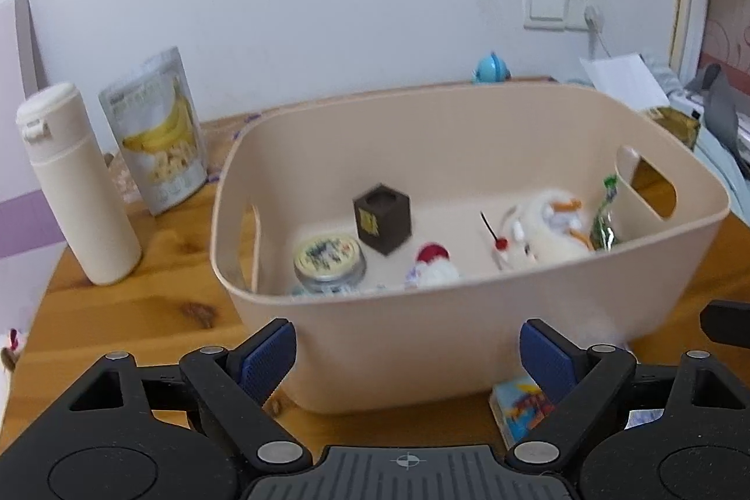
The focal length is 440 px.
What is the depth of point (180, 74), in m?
0.425
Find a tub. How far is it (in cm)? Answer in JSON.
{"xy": [469, 342], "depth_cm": 19.6}
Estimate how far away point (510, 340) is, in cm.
20.4
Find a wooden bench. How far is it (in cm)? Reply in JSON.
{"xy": [119, 307], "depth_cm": 31.1}
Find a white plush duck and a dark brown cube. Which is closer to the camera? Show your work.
White plush duck: at (547, 228), depth ≈ 29.4 cm
Dark brown cube: at (382, 217), depth ≈ 32.8 cm
Compare the depths: 29.4 < 32.8
Closer to the camera: white plush duck
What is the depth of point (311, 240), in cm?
34.0
